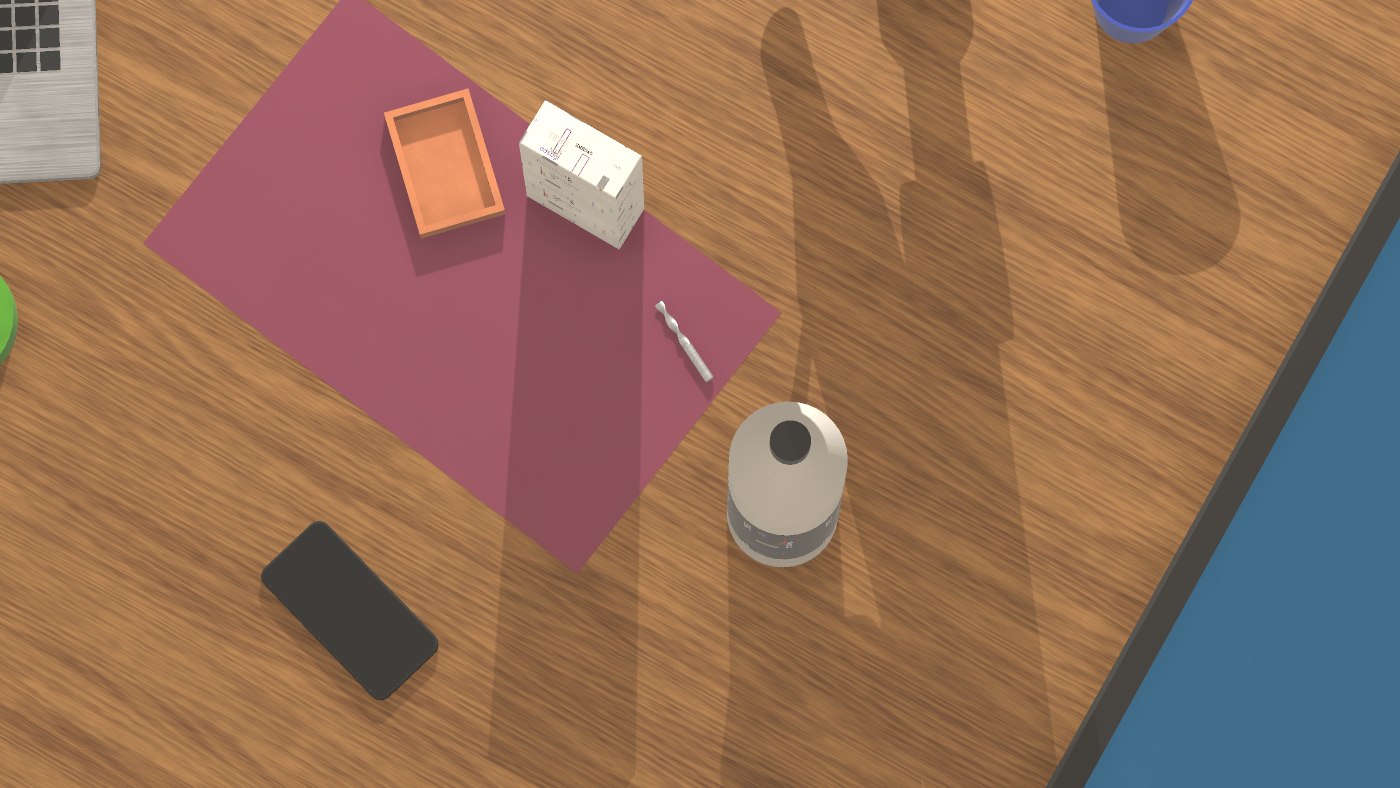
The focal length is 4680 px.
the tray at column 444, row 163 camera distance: 12 feet
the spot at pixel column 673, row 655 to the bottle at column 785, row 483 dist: 1 foot
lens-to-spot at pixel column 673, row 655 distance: 12 feet
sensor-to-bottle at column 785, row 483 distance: 11 feet
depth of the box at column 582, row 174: 12 feet
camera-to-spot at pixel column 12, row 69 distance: 12 feet
